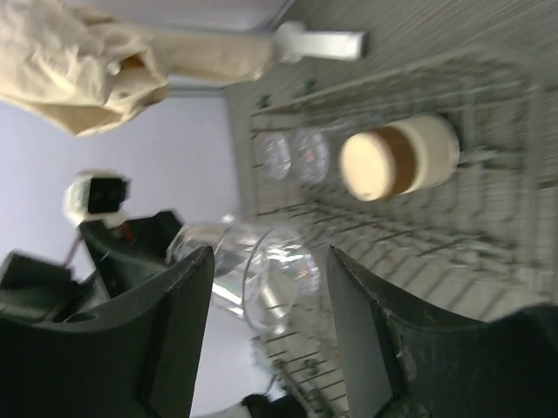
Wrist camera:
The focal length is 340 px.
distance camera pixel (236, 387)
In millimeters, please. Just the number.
992
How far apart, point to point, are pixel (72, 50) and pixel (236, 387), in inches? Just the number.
38.4
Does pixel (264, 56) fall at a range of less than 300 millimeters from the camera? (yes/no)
no
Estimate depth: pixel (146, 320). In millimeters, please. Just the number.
72
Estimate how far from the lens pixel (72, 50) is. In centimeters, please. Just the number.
25.0
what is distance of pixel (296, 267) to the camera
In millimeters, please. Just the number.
301
